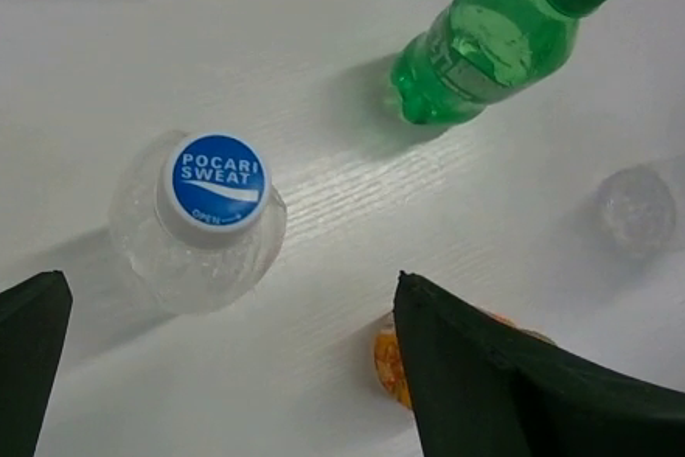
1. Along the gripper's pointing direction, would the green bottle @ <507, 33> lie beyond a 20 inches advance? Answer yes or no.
No
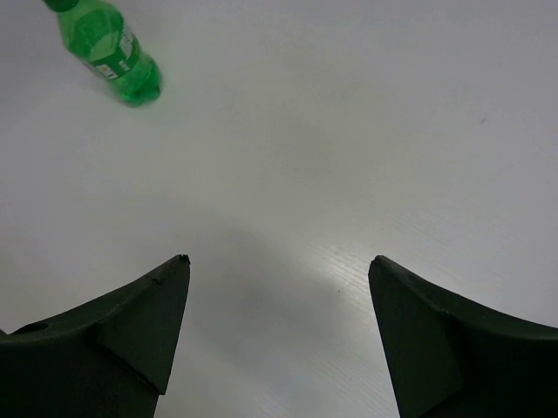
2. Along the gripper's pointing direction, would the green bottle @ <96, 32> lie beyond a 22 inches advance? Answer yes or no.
No
